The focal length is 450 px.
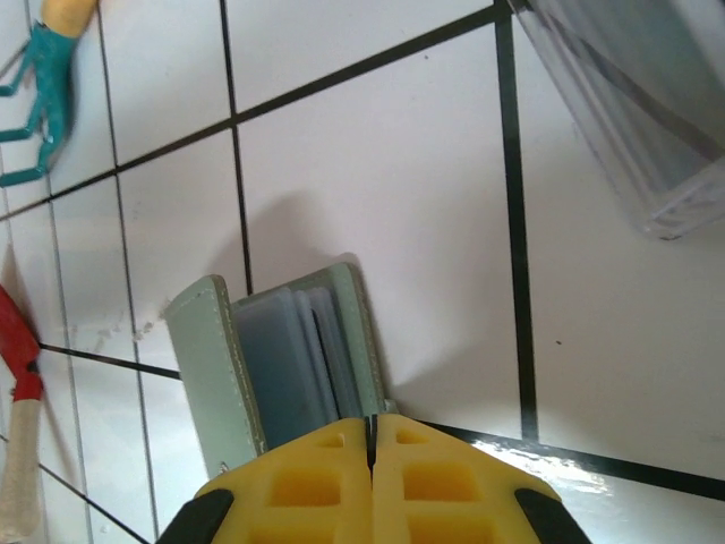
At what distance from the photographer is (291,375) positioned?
5.02 inches

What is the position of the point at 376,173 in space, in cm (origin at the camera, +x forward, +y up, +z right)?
(12.3, 2.8, 0.4)

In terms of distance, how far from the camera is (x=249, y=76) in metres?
0.153

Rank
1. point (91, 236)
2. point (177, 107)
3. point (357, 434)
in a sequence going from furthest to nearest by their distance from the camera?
point (91, 236) → point (177, 107) → point (357, 434)

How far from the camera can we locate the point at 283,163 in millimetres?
146

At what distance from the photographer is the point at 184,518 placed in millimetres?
58

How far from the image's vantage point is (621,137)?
8.6 cm

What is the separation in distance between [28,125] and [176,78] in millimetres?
166

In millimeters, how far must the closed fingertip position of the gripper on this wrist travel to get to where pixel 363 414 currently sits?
32

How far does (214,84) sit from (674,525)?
0.607ft

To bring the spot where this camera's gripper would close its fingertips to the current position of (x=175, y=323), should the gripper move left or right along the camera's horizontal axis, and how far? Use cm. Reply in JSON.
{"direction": "left", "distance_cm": 6.1}

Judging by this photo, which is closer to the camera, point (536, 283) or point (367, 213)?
point (536, 283)

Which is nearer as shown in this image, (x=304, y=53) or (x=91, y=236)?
(x=304, y=53)

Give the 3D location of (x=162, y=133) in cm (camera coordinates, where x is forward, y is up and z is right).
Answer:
(19.2, 6.2, -8.6)

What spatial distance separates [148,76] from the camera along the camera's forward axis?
195 mm

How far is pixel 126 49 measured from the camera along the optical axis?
8.10 inches

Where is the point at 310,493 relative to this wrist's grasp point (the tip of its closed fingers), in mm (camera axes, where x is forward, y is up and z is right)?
(-21, -1, -10)

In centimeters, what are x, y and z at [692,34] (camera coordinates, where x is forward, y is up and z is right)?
(7.8, 4.3, 5.8)

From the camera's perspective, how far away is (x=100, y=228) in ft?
0.794

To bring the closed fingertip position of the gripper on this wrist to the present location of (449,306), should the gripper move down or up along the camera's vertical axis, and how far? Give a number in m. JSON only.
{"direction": "up", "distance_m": 0.027}

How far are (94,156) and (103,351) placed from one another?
0.358 ft

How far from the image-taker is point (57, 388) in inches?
12.33

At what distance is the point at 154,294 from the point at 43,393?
0.205 meters

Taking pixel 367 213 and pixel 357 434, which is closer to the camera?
pixel 357 434

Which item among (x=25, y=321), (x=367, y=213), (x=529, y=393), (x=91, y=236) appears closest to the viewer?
(x=529, y=393)

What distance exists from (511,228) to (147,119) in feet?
0.569

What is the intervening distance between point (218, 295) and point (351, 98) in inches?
2.60
